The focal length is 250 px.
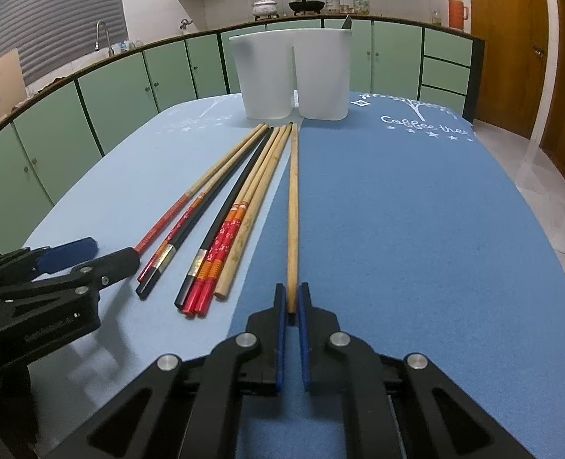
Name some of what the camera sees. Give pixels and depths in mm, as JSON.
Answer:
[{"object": "tablecloth", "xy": [411, 228], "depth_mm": 151}, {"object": "plain wooden chopstick", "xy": [292, 208], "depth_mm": 169}, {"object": "white two-compartment holder", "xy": [323, 74], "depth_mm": 253}]

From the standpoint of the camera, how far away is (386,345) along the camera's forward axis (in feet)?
0.331

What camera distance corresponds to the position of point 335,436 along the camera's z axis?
0.074 m

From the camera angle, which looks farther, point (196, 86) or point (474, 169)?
point (196, 86)

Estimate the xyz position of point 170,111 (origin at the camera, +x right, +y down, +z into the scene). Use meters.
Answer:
(-0.228, -0.237, 0.429)

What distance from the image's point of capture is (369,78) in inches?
60.10

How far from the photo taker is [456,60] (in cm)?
110.8

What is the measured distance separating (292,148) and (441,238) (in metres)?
0.158

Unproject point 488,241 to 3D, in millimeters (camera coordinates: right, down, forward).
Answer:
(147, 8, 134)

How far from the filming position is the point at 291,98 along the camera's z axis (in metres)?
0.301

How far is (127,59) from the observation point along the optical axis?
1.024m

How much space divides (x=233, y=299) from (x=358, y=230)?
88 mm

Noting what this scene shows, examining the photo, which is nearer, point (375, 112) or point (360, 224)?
point (360, 224)

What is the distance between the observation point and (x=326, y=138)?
253mm

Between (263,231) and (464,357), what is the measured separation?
0.141 metres

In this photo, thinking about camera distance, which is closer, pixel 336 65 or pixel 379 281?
pixel 379 281

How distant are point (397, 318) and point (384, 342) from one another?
15 mm

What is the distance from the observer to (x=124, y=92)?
3.674 ft
